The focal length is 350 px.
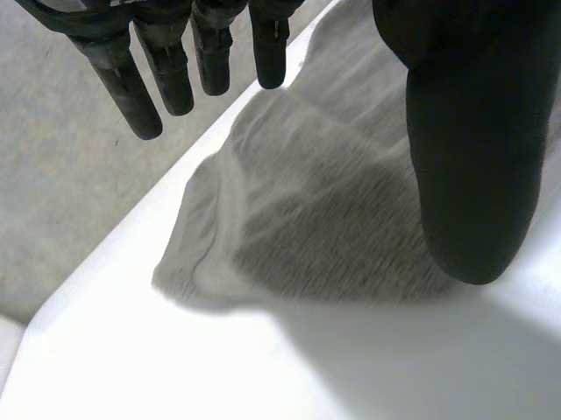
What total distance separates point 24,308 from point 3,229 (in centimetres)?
15.1

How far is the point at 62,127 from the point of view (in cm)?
57.2

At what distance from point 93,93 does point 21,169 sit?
172mm

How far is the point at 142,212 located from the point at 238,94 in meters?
0.300

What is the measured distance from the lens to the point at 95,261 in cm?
58.4

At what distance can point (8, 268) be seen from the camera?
1.933 ft

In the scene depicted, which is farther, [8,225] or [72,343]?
[8,225]

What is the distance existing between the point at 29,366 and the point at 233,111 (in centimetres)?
50.5

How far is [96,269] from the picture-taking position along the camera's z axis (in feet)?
1.784

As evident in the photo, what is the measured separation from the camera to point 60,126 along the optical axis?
57.0 cm

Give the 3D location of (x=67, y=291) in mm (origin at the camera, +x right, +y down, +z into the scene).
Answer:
(-362, 134, 576)

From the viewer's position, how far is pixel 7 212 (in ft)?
1.863

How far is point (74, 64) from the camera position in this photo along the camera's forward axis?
21.95 inches

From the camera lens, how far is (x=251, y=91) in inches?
26.02

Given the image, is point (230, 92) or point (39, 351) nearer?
point (39, 351)

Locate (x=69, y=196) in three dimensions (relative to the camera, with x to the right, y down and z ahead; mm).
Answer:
(-373, -29, 603)
